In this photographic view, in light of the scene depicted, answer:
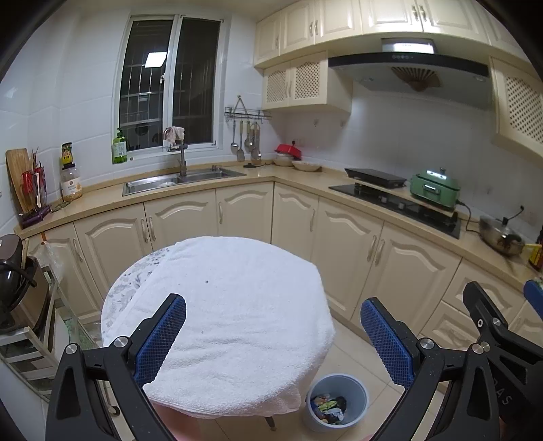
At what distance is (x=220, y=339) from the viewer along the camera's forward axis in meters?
0.34

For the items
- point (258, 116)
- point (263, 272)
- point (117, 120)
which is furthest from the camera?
point (258, 116)

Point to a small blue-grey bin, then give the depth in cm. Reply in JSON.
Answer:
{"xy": [336, 404], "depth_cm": 67.6}

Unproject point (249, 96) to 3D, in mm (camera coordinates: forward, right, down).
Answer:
(1618, -213, -1287)

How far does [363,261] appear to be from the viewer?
1.02 metres

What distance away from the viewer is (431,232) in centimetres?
68.0

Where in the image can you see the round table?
(129, 282)

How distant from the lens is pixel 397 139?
3.737 ft

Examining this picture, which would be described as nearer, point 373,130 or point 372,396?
point 372,396

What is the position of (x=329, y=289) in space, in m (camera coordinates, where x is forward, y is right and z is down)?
(1.275, 0.354, 0.321)

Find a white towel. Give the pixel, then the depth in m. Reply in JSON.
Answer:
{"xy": [235, 306], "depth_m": 0.433}

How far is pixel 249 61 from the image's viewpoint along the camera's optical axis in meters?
1.45

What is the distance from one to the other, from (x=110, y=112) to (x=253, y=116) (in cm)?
125.8

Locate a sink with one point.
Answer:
(180,180)

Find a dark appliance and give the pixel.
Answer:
(17, 282)

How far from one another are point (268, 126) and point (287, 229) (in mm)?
1094

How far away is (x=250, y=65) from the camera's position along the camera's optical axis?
1.47m

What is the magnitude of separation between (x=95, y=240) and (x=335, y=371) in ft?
4.81

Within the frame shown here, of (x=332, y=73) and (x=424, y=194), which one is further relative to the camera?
(x=332, y=73)

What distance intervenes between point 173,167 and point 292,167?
1006 millimetres

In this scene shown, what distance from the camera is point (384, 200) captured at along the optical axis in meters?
0.97

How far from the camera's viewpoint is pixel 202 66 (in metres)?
1.32
